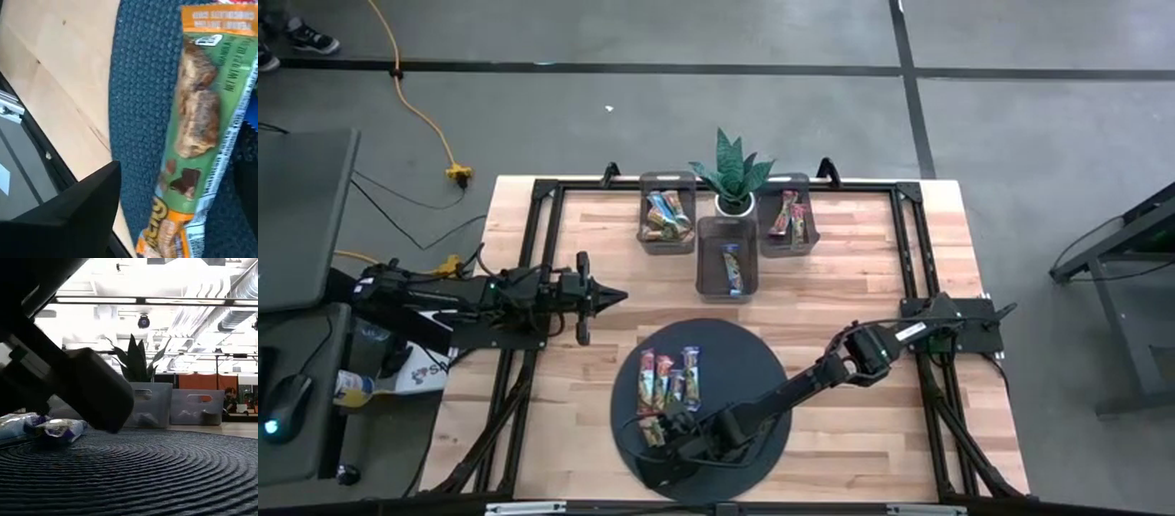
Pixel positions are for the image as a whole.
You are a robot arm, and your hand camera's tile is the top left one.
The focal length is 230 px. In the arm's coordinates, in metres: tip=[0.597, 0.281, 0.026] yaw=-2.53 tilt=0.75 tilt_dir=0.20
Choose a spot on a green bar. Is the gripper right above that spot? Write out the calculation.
Green bar: pixel (207, 123)
Where the gripper would land: (180, 168)
Gap right in the picture ≈ 0.016 m
Gap up in the picture ≈ 0.022 m
Picture right, in the arm's axes = (cos(yaw), sin(yaw)) = (cos(-2.53), sin(-2.53)) = (-0.819, -0.574)
Picture up, in the arm's axes = (-sin(yaw), cos(yaw)) = (0.574, -0.819)
Move = gap right × picture right + gap up × picture up = 0.016 × (-0.819, -0.574) + 0.022 × (0.574, -0.819) = (0.000, -0.027) m
New position = tip + move = (0.597, 0.281) + (0.000, -0.027) = (0.597, 0.254) m
Distance to move = √(0.000² + (-0.027)²) = 0.027 m
Lined up (within 0.02 m)? 0.027 ≥ 0.02, so no
